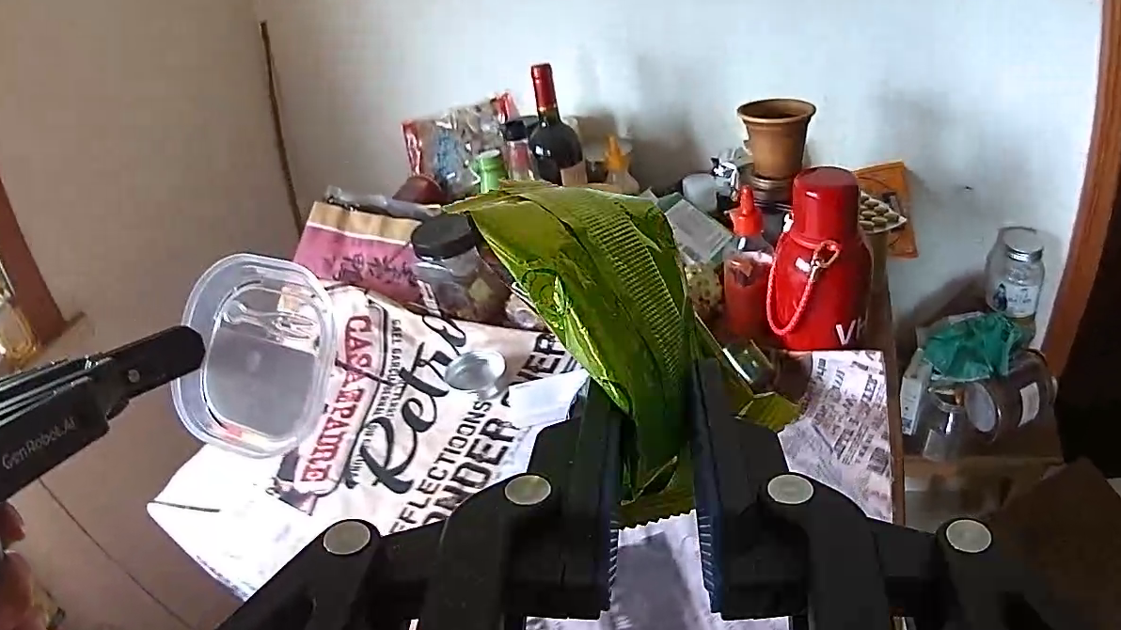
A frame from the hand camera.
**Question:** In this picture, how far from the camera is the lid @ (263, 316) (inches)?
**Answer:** In this image, the depth of the lid @ (263, 316) is roughly 7.5 inches.

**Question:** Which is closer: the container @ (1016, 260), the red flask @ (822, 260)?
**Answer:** Of the container @ (1016, 260) and the red flask @ (822, 260), the one in front from the camera's view is the red flask.

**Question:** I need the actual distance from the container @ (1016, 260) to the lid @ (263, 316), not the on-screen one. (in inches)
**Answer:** The Euclidean distance from the container @ (1016, 260) to the lid @ (263, 316) measures 35.1 inches.

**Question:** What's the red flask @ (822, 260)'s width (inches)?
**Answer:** The red flask @ (822, 260) measures 3.7 inches across.

